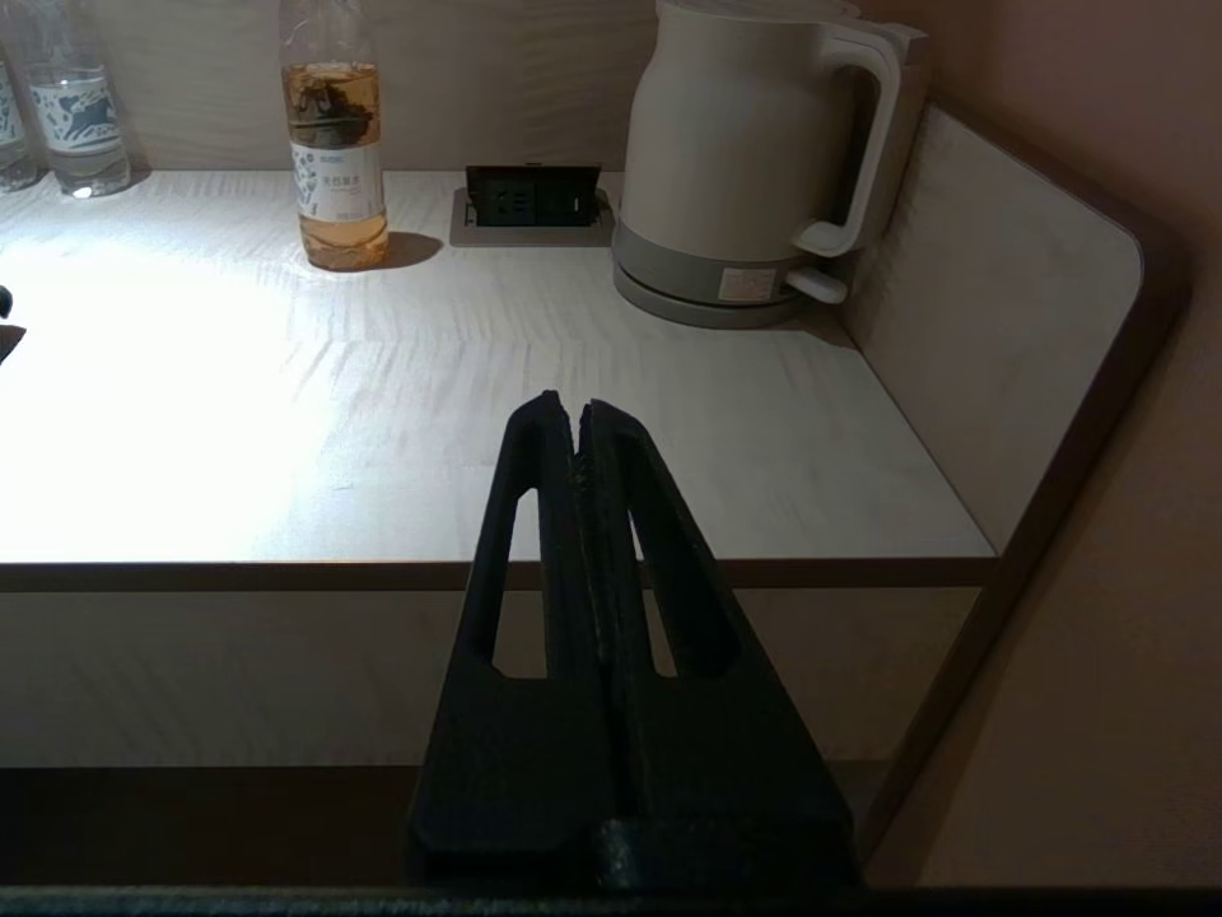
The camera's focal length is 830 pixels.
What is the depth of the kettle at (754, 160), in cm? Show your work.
Real size ~ 16.9 cm
Opposite edges: (629, 134), (895, 190)
Size in pixels = sqrt((895 - 629)**2 + (190 - 134)**2) = 272 px
Depth = focal length * real size / size in pixels = 830 * 16.9 / 272 = 51.6 cm
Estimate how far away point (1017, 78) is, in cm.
39.9
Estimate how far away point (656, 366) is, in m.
0.515
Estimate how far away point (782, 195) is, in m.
0.498
